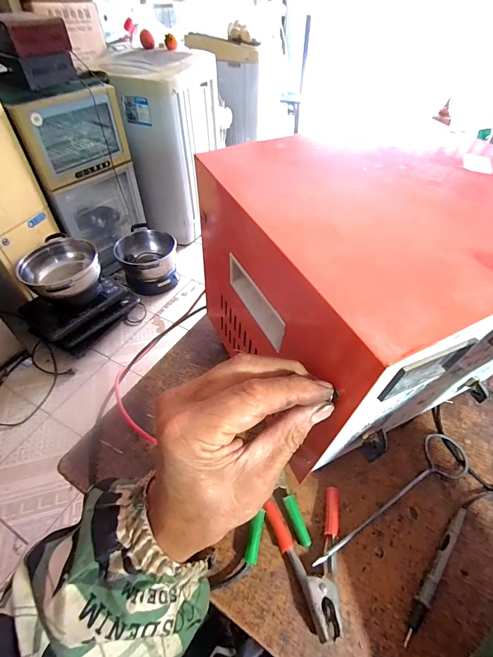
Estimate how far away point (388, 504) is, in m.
0.293
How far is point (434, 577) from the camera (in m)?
0.268
